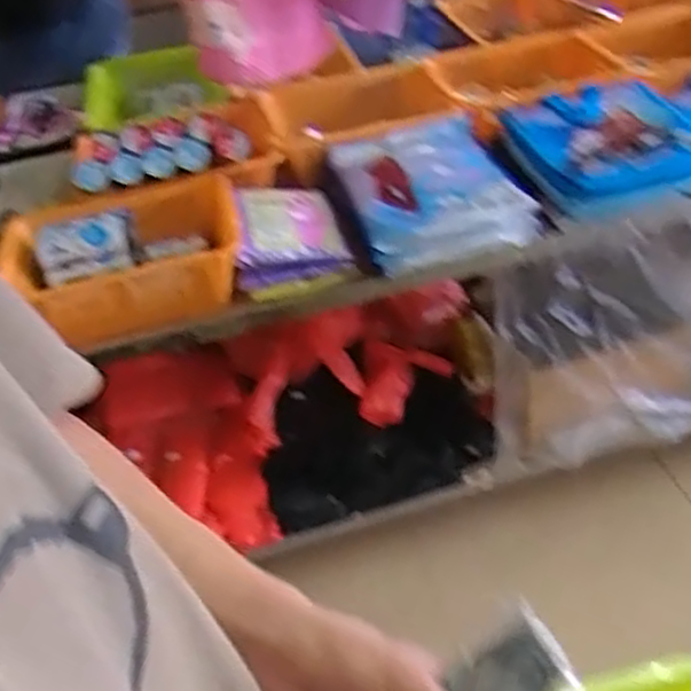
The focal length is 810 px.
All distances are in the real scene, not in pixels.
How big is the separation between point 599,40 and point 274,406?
1.182 metres

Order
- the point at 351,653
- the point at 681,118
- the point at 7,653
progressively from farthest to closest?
the point at 681,118
the point at 351,653
the point at 7,653

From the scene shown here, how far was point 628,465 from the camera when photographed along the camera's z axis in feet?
6.496

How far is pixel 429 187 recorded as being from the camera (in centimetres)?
147.3

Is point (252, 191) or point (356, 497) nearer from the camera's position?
point (252, 191)

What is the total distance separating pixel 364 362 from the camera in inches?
70.39

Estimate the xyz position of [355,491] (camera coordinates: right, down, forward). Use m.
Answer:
(0.023, 0.297, 1.700)

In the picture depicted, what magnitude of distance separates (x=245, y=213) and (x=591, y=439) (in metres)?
0.973

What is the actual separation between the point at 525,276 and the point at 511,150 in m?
0.301

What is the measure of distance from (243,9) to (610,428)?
3.809 feet

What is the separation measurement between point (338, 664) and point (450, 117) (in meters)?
1.304

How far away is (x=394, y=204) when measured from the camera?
1.391 m

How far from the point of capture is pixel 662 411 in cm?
174.8

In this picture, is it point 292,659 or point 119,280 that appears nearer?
point 292,659

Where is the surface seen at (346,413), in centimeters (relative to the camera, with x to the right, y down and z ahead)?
(0.4, 14.1, 173.7)

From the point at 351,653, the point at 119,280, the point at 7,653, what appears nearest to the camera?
the point at 7,653

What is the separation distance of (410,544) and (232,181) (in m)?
0.787

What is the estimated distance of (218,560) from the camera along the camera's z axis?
18.74 inches

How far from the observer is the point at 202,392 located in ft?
5.959

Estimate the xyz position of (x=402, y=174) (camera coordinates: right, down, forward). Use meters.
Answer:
(0.105, -0.313, 1.466)

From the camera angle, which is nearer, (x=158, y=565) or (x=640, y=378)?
(x=158, y=565)

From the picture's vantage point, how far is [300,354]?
5.831ft

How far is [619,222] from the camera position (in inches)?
53.55
